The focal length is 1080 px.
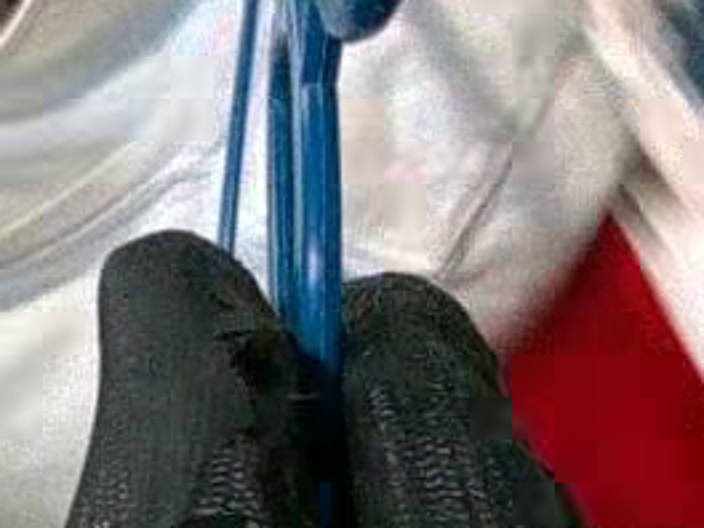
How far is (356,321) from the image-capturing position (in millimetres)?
86

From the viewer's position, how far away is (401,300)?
8.7 cm

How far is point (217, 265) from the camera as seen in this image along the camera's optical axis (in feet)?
0.279

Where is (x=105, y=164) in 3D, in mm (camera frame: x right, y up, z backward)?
(-57, 23, -242)

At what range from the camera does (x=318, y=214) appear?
0.092m

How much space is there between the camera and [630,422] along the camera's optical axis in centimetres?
24.4

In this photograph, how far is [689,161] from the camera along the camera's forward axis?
28.0 centimetres

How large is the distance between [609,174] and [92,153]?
0.126 m

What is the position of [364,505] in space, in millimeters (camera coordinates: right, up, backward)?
(1, -15, -68)

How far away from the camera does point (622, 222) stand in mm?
277

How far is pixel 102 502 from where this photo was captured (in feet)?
0.207

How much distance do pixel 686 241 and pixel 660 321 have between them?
2.4 centimetres

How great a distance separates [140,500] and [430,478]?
1.7 cm

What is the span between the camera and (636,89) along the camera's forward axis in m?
0.298

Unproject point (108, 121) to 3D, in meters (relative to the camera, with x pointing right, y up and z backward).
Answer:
(-0.056, 0.033, -0.241)

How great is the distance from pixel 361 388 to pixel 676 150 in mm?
225
